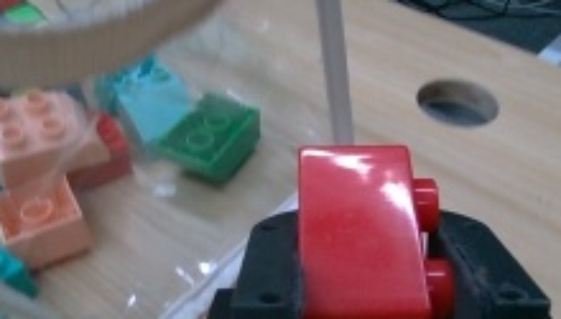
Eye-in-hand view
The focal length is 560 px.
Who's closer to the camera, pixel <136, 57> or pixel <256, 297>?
Pixel <256, 297> is closest.
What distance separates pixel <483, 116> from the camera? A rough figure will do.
Approximately 337 mm.
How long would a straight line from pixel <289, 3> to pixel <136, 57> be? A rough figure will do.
About 317 mm apart.
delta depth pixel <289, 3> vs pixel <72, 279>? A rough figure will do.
It's 185 mm deeper.
